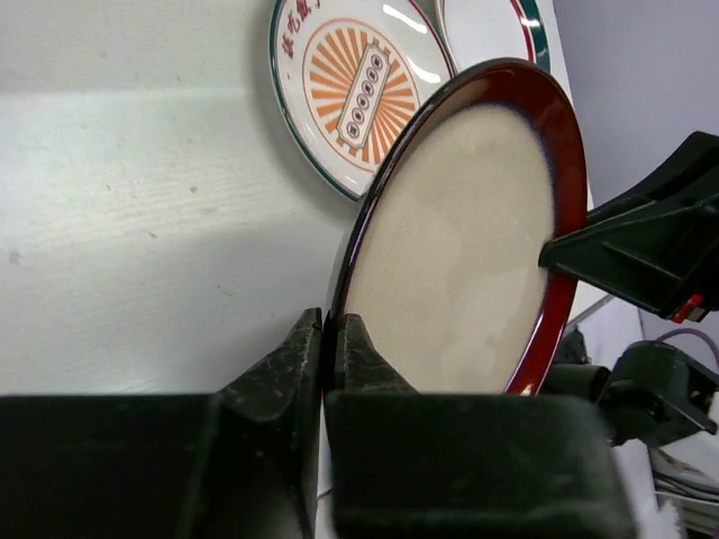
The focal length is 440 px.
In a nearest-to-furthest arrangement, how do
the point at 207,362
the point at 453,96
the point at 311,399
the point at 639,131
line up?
the point at 311,399 → the point at 453,96 → the point at 207,362 → the point at 639,131

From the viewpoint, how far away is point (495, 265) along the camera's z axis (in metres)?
0.222

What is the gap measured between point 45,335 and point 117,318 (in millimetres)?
33

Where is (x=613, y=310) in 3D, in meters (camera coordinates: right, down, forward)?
(0.375, 0.052, 0.623)

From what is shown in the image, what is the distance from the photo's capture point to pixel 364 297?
6.20 inches

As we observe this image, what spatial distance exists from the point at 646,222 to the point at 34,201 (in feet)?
1.056

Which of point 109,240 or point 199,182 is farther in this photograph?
point 199,182

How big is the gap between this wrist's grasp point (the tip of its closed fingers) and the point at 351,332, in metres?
0.029

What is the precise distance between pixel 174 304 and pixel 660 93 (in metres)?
0.653

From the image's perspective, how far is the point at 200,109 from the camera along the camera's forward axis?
27.5 centimetres

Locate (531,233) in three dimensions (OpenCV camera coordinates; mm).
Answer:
(99, -22, 240)

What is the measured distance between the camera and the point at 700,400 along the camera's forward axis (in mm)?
379

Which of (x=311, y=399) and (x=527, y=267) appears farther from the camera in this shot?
(x=527, y=267)

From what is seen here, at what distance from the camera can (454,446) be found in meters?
0.032

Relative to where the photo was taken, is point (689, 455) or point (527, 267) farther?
point (689, 455)

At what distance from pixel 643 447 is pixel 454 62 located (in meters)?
0.632

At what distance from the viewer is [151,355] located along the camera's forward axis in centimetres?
24.8

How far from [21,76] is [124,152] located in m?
0.056

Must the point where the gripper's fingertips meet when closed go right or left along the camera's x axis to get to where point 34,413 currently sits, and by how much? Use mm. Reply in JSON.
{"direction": "left", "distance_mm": 19}

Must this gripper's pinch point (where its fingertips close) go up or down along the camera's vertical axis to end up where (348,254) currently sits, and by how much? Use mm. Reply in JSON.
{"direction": "up", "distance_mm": 22}

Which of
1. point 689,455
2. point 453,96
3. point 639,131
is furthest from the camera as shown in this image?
point 639,131

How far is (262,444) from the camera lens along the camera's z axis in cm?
4.6

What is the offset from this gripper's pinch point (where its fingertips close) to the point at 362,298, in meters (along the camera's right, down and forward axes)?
(0.009, -0.008, 0.007)

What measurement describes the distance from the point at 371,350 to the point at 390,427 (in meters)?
0.074

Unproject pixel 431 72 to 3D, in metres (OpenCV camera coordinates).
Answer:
(0.073, -0.183, 0.398)

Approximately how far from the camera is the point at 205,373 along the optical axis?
0.266 metres

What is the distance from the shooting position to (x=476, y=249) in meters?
0.206
